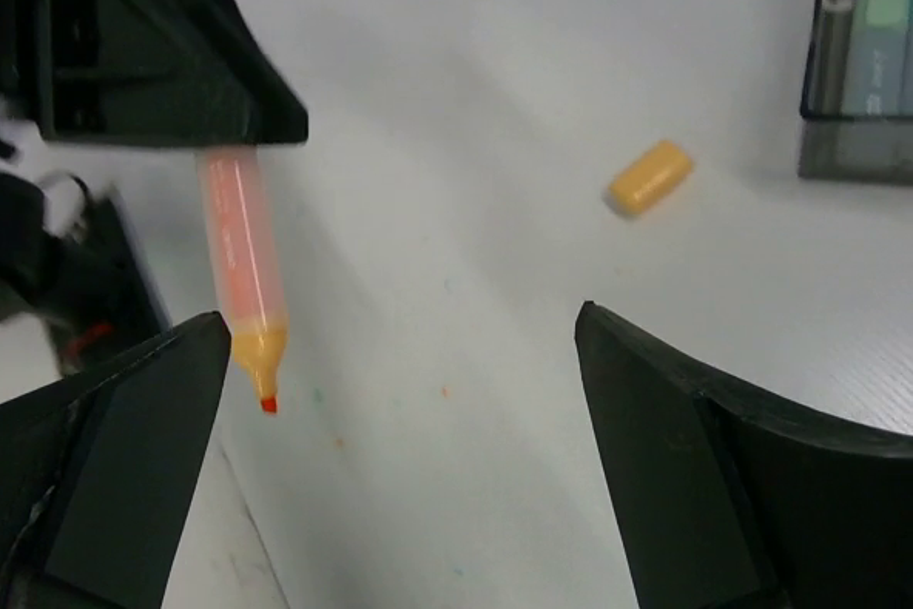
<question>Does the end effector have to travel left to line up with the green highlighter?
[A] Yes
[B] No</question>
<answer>[B]</answer>
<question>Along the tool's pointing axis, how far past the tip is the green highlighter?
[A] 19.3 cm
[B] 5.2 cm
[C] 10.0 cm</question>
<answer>[A]</answer>
